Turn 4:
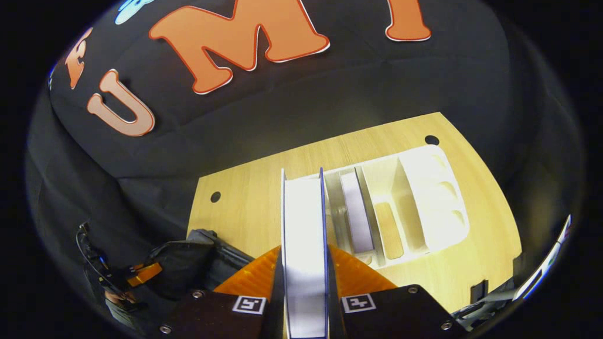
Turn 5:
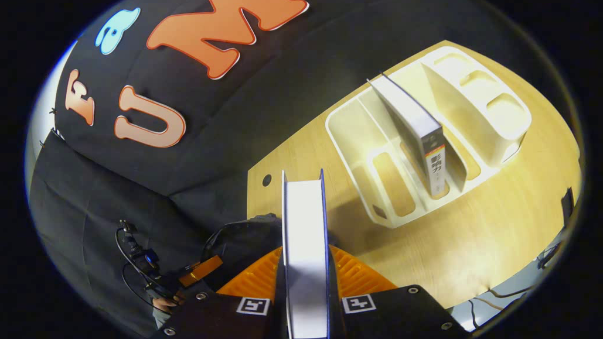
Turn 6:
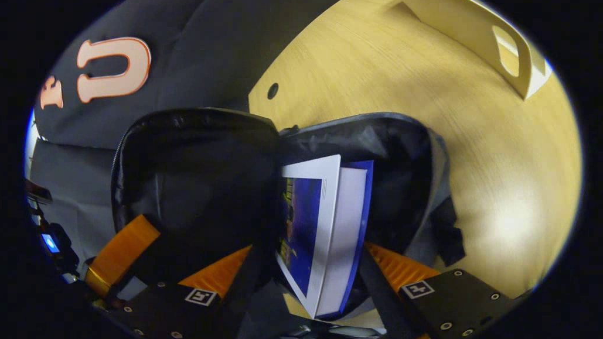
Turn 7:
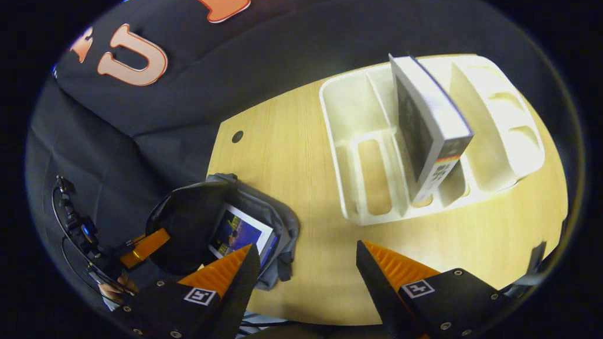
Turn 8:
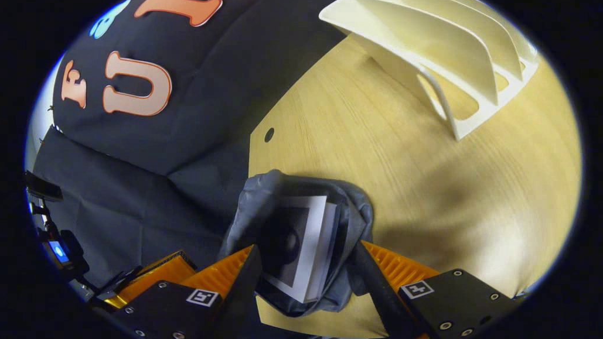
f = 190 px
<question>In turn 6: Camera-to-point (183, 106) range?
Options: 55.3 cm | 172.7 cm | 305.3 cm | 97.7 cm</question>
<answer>55.3 cm</answer>
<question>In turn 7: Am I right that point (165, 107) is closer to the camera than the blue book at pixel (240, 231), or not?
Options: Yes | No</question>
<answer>No</answer>
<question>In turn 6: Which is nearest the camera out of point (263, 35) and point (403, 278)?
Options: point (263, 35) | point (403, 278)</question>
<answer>point (403, 278)</answer>
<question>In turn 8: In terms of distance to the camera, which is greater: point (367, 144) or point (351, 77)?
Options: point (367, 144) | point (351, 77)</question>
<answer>point (351, 77)</answer>
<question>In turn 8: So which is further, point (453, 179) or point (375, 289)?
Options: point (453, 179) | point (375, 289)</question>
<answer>point (453, 179)</answer>
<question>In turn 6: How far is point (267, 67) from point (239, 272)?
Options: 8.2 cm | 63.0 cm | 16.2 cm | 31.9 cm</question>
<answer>63.0 cm</answer>
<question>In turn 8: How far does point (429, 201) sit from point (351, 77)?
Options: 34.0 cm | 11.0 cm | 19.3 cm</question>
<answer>34.0 cm</answer>
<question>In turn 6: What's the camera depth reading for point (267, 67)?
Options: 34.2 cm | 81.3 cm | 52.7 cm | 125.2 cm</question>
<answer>52.7 cm</answer>
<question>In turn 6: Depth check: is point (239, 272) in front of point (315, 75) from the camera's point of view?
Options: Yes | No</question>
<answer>Yes</answer>
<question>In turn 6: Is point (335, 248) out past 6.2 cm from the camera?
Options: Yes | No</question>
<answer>Yes</answer>
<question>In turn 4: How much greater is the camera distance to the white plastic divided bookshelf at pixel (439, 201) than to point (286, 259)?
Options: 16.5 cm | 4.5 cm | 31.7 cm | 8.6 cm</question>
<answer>16.5 cm</answer>
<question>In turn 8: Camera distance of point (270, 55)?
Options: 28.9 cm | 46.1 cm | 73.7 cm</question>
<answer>46.1 cm</answer>
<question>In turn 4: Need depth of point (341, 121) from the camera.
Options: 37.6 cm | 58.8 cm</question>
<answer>58.8 cm</answer>
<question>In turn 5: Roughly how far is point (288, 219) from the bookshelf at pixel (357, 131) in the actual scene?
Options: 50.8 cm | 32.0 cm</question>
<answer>32.0 cm</answer>
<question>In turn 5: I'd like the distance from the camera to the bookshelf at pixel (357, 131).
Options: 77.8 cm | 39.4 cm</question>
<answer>39.4 cm</answer>
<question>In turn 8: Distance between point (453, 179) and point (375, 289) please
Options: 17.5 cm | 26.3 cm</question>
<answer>17.5 cm</answer>
